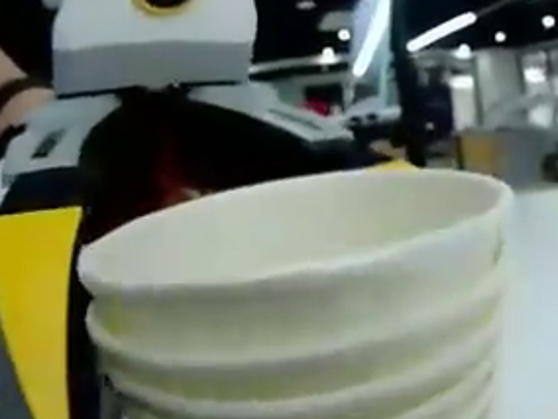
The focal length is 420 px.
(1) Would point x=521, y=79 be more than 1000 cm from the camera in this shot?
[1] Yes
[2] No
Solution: 2
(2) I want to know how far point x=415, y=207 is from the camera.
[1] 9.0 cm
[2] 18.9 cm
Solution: 1
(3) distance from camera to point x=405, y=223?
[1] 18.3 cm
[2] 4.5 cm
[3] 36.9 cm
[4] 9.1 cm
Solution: 4
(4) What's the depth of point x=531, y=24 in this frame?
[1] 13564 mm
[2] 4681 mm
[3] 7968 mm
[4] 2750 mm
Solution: 2
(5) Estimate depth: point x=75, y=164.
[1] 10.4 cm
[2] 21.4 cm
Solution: 1
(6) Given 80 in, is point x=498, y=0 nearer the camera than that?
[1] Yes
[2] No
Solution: 2
